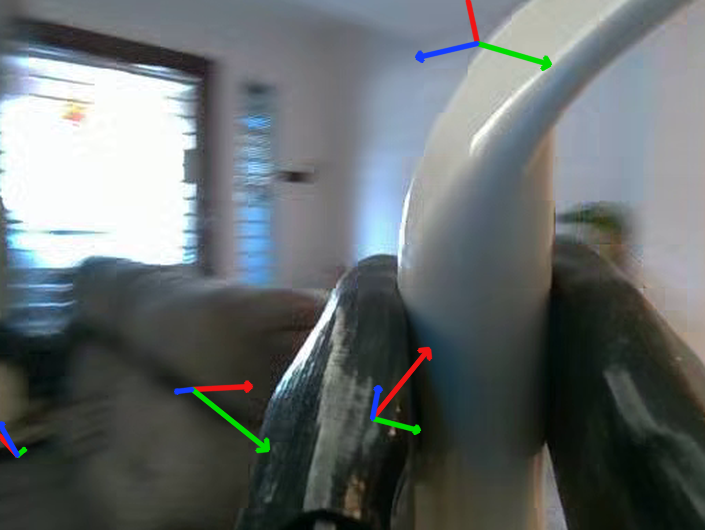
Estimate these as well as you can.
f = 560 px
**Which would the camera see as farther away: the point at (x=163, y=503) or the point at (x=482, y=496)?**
The point at (x=163, y=503).

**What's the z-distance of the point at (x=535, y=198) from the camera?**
Approximately 2.6 inches.

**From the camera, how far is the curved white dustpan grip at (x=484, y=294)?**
Approximately 2.7 inches.

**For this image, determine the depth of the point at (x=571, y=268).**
Approximately 2.8 inches.

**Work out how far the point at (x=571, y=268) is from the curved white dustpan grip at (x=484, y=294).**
Approximately 0.5 inches.

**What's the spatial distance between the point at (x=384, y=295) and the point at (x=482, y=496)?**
Approximately 1.4 inches.

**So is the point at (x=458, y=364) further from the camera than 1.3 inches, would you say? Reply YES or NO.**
YES.

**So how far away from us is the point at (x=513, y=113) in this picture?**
Approximately 2.5 inches.

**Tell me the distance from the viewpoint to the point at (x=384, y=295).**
Approximately 2.7 inches.

